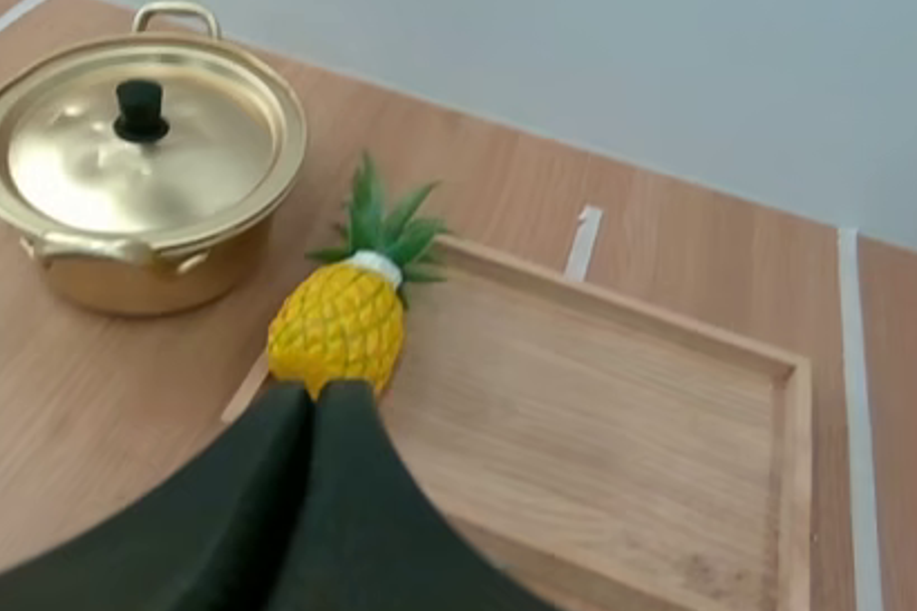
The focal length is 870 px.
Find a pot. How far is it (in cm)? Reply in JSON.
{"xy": [139, 157], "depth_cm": 43.2}
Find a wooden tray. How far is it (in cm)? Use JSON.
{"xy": [613, 444], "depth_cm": 42.1}
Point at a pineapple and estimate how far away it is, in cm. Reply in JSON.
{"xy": [338, 330], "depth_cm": 38.2}
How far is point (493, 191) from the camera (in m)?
0.563
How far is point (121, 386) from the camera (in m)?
0.422
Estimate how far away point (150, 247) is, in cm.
38.6
